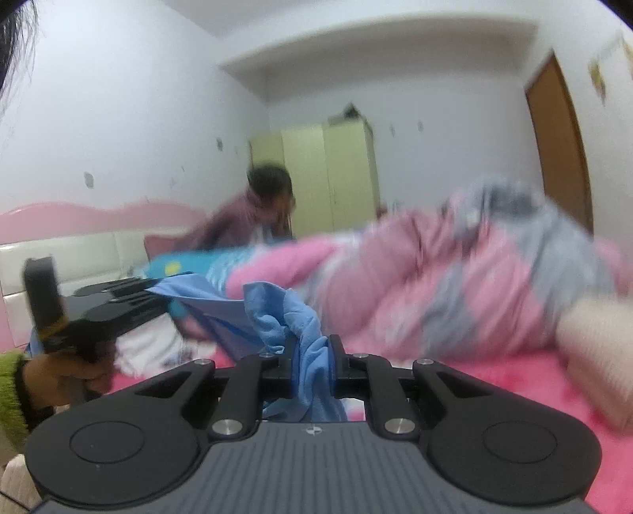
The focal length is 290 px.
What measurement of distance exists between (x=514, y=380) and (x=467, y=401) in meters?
0.53

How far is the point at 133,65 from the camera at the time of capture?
3.988 feet

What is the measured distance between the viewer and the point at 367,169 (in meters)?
2.16

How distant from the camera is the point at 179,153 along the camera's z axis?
1662 mm

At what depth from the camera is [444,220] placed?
0.72 meters

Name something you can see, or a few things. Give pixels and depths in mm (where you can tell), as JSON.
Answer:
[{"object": "maroon hoodie", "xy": [253, 213], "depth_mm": 1220}, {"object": "blue garment", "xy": [304, 335]}, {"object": "bed", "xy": [534, 383], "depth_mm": 403}, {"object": "pale yellow wardrobe", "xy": [328, 173], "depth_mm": 2252}]

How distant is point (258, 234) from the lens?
1.26m

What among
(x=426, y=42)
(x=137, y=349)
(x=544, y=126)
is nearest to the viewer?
(x=137, y=349)

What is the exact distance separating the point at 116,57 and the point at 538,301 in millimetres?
2158

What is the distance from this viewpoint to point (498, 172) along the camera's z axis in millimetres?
2098

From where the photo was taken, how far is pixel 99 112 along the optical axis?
108.1 cm

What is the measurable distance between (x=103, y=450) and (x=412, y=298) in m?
0.65

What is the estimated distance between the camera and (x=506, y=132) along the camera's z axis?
2.00 m

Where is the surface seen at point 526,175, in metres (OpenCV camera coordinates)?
(1.851, -0.837, 2.003)

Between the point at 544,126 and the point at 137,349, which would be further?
the point at 544,126

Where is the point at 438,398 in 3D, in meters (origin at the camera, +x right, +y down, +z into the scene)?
(0.031, 0.032, 0.065)

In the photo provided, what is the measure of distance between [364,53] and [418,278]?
8.680 feet

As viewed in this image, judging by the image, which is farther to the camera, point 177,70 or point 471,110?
point 471,110
